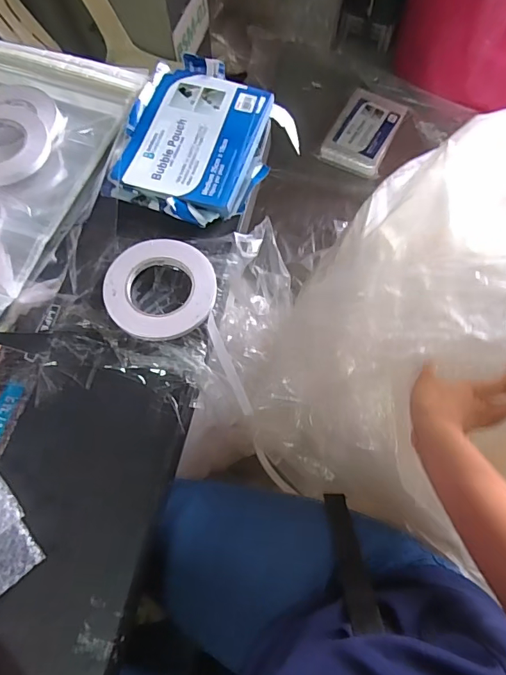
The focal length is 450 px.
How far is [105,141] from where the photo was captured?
2.022 feet

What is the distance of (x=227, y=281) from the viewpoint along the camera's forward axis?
57.1 cm

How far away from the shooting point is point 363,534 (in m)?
0.466

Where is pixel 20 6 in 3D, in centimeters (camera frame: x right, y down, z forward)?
(-50.3, -71.6, 97.9)

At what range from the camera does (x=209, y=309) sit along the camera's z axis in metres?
0.540

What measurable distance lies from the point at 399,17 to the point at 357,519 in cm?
173.7

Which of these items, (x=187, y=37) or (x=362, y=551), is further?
(x=187, y=37)

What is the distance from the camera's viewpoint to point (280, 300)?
700mm

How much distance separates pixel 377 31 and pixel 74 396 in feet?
5.752

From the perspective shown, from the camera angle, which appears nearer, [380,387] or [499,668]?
[499,668]

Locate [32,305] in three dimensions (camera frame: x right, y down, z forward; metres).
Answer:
(-0.269, -0.039, 0.553)

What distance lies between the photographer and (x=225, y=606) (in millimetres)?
464

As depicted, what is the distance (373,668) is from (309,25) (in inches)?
74.03

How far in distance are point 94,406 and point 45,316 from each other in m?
0.130

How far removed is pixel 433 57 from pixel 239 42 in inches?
26.84

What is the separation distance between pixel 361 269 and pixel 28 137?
474mm

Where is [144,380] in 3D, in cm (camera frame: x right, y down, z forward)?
(-12.3, 4.9, 51.6)

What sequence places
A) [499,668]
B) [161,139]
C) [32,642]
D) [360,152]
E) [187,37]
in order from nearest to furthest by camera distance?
1. [499,668]
2. [32,642]
3. [161,139]
4. [187,37]
5. [360,152]

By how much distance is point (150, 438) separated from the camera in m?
0.493

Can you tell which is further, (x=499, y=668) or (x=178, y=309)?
(x=178, y=309)

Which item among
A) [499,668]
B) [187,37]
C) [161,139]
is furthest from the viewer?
[187,37]

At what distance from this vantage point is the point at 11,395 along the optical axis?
510 mm

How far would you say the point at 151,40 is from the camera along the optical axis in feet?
3.668
